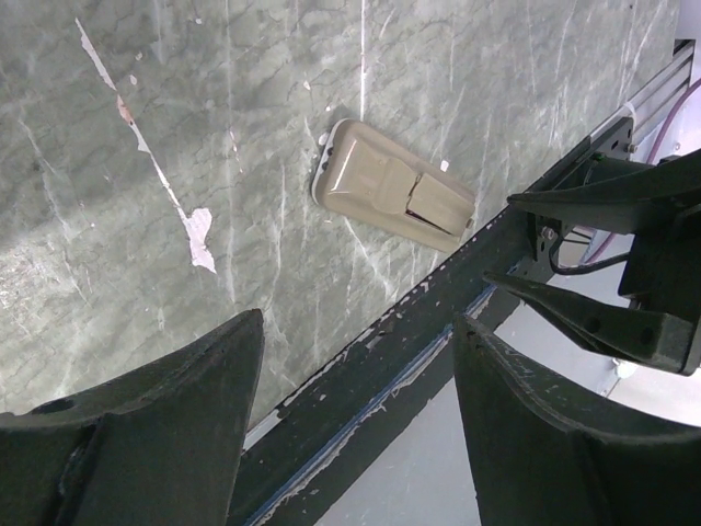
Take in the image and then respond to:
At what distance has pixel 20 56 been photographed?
0.16 metres

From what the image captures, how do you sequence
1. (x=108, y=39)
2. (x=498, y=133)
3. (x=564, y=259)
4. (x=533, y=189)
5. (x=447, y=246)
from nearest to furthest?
(x=108, y=39) → (x=447, y=246) → (x=498, y=133) → (x=533, y=189) → (x=564, y=259)

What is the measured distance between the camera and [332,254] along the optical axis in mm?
283

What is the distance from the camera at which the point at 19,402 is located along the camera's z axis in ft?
0.65

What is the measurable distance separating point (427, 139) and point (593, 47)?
0.743 ft

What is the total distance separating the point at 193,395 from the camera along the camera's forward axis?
0.311 ft

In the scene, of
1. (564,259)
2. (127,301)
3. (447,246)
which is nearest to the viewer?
(127,301)

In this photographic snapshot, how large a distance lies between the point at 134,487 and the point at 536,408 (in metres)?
0.06

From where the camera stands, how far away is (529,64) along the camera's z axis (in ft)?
1.17

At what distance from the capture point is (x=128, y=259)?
0.21 meters

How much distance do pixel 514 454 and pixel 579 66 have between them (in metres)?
0.42

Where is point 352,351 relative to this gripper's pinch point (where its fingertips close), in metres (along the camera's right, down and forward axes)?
(0.000, 0.041, 0.172)

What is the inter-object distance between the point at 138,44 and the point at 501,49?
0.803ft

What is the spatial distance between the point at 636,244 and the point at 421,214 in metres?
0.12

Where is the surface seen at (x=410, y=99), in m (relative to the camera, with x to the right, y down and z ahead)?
(0.036, -0.099, 0.285)

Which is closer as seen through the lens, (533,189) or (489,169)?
(489,169)

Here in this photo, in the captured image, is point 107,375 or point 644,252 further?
point 644,252

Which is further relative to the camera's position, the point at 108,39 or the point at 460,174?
the point at 460,174

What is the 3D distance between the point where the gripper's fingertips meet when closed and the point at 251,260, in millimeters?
113

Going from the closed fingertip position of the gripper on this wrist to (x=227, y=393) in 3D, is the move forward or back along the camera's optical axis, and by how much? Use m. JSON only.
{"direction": "back", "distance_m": 0.034}

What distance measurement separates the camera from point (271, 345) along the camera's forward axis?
274 mm

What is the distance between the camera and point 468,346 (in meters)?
0.12

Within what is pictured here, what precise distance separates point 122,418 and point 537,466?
6.2 cm

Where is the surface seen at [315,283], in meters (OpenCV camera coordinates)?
(-0.020, 0.012, 0.281)

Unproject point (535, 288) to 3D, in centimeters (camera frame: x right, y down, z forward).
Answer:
(10.1, 1.4, 25.3)

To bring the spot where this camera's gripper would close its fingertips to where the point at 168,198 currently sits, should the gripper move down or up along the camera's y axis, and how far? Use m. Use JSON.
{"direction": "up", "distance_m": 0.046}

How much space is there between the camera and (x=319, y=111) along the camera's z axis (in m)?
0.25
